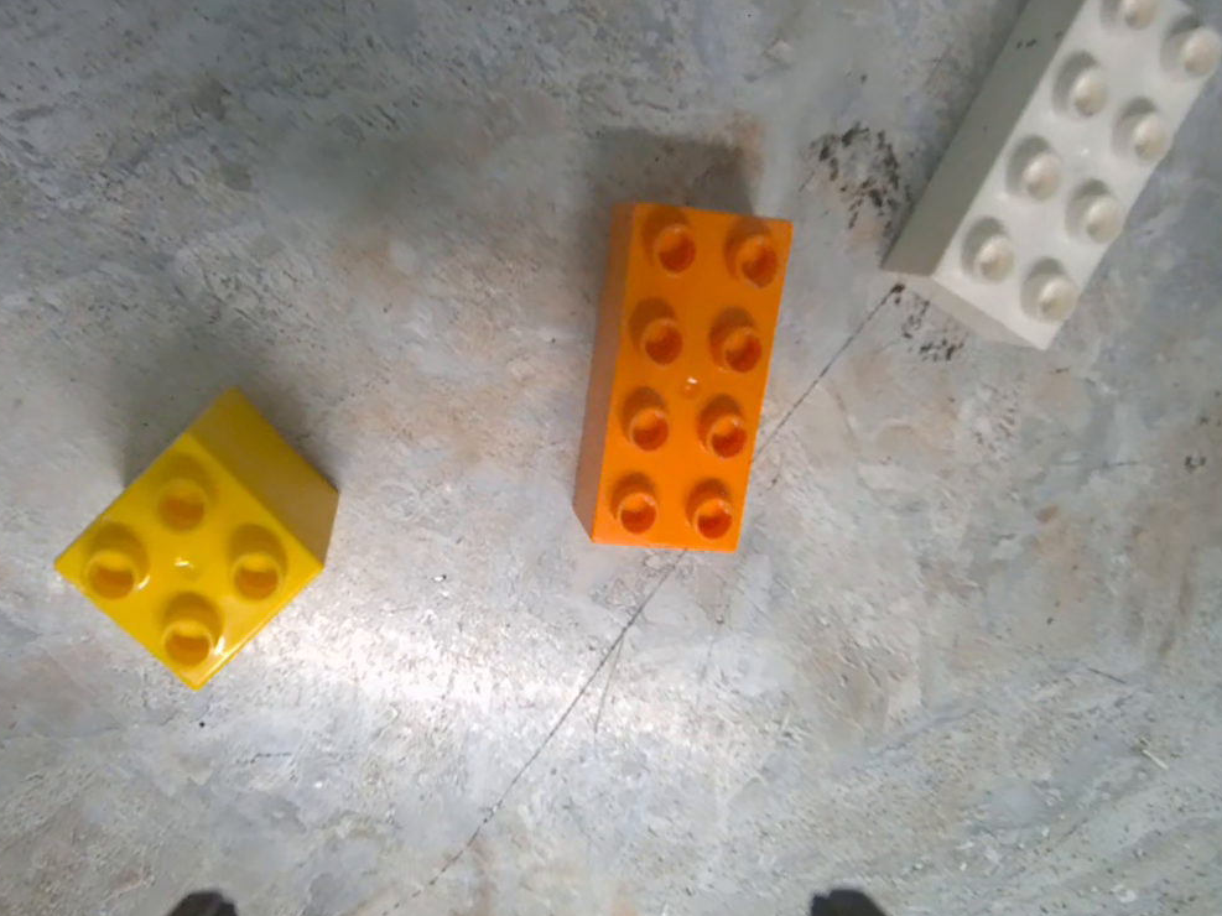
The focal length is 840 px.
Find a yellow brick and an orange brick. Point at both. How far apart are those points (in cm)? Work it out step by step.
Yellow brick: at (209, 545), depth ~ 13.9 cm
Orange brick: at (697, 266), depth ~ 15.9 cm
Difference across the image ~ 9.8 cm
Depth difference = 15.9 - 13.9 = 2.0 cm
Distance = sqrt(difference across the image**2 + depth difference**2) = sqrt(9.8**2 + 2.0**2) = 10.0 cm
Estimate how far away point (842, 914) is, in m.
0.088
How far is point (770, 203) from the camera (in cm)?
17.8
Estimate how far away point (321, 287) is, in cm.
16.9
